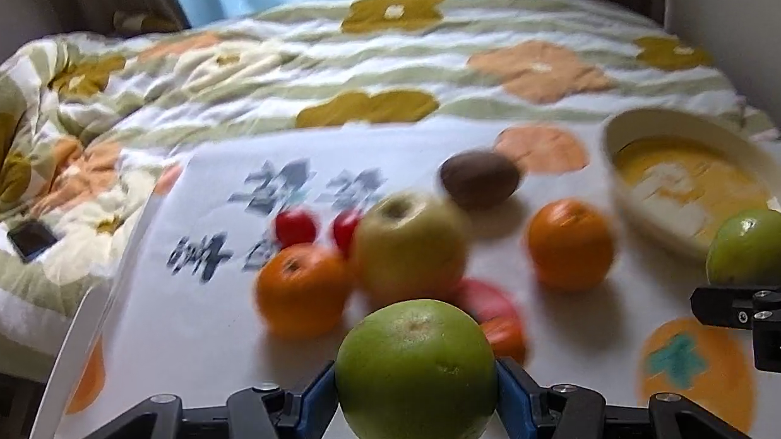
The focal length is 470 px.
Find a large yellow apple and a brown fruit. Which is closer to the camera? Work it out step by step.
Large yellow apple: pixel (409, 248), depth ≈ 26.4 cm
Brown fruit: pixel (479, 179), depth ≈ 34.1 cm
Depths: 26.4 < 34.1
Answer: large yellow apple
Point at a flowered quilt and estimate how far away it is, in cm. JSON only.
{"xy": [79, 122], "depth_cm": 84.3}
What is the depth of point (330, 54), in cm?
101.1
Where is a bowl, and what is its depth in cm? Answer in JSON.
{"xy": [647, 125], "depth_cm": 39.9}
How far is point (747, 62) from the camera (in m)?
0.952
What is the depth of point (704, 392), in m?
0.243
